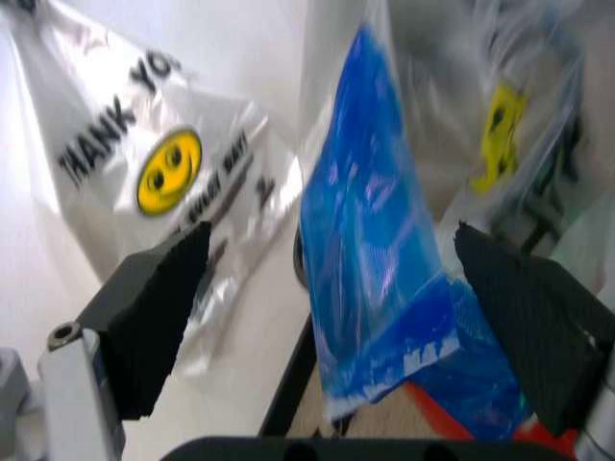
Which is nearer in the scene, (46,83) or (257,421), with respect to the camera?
(46,83)

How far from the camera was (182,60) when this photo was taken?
0.487 metres

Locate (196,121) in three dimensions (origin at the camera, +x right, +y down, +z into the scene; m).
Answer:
(-0.157, -0.120, 0.444)

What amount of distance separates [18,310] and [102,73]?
0.767ft

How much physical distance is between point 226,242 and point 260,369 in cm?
17.4

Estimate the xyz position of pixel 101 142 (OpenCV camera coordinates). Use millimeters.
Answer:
(-267, -89, 401)

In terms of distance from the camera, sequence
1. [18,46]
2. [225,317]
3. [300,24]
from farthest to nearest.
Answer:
[300,24], [225,317], [18,46]

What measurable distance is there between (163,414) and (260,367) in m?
0.157

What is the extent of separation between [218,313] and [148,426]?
14.1 centimetres

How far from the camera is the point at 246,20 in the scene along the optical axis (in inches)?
22.72

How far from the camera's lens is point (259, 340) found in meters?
0.527

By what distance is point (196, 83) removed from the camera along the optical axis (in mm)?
451

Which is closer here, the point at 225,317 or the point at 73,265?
the point at 73,265

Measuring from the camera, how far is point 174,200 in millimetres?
436

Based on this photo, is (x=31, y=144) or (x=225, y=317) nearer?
(x=31, y=144)

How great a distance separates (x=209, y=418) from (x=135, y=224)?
0.237 meters

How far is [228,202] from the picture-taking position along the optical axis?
471 millimetres

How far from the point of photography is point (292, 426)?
0.535 metres

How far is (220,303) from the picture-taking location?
1.561 ft

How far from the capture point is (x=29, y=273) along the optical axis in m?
0.346

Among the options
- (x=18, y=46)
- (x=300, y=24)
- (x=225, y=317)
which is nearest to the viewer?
(x=18, y=46)

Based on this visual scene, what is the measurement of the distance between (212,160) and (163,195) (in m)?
0.077

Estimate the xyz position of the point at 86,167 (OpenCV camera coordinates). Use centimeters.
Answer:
(-27.3, -6.1, 38.1)
